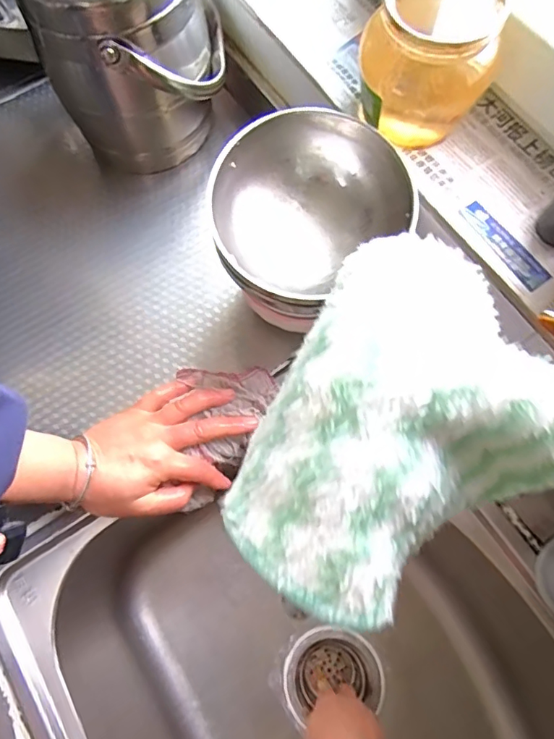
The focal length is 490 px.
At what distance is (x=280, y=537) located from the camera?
0.122 metres

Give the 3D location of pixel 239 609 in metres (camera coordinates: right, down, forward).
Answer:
(-0.045, 0.288, 0.583)

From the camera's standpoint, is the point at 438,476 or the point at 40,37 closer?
the point at 438,476

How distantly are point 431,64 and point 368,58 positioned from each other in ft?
0.172

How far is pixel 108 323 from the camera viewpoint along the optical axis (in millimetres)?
484

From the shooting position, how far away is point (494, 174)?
40.1 centimetres

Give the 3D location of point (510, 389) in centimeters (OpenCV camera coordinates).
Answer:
(5.8, 0.5, 12.3)

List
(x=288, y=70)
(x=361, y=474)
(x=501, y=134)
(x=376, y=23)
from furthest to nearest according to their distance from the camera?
(x=288, y=70) → (x=501, y=134) → (x=376, y=23) → (x=361, y=474)

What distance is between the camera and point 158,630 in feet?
1.857

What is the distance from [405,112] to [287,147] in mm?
92

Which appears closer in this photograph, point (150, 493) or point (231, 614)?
point (150, 493)

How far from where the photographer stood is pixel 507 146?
412mm

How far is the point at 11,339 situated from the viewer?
483mm

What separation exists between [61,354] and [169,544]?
0.261 metres

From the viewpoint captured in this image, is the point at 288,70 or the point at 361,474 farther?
the point at 288,70

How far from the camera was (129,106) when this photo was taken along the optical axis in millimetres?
451

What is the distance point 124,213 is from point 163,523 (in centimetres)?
35.8

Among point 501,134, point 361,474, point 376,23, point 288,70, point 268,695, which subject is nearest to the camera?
point 361,474

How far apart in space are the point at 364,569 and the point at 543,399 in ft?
0.205

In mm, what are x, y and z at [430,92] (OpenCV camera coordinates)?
(110, -199, 355)

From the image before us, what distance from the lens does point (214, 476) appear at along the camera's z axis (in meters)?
0.435

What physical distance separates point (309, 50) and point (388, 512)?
45.2 cm

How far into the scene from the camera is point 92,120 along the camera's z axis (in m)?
0.486
